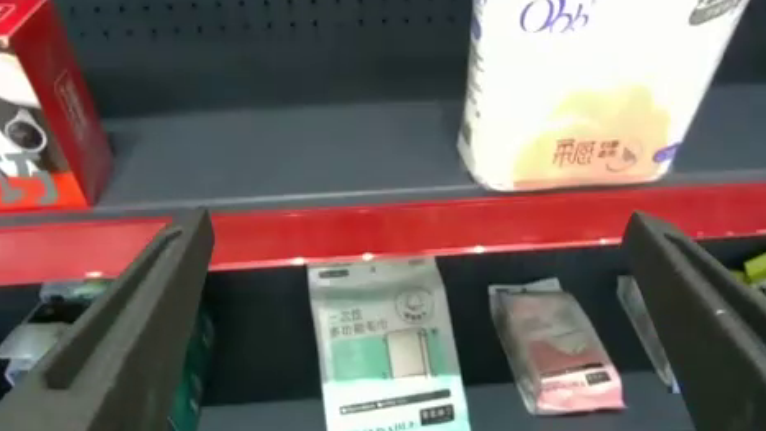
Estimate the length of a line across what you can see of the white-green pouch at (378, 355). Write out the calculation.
Real size: about 15.9 cm
Edge pixels: (321, 364), (452, 344)
Size in pixels = sqrt((452 - 321)^2 + (364 - 344)^2) = 133 px
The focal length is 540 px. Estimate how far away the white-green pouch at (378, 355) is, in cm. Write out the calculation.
Distance = focal length * real size / size in pixels = 540 * 15.9 / 133 = 64.6 cm
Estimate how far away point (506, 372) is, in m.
0.71
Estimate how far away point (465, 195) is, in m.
0.37
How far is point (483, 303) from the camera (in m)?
0.79
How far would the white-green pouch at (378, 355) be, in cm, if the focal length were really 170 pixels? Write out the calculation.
Distance = focal length * real size / size in pixels = 170 * 15.9 / 133 = 20.3 cm
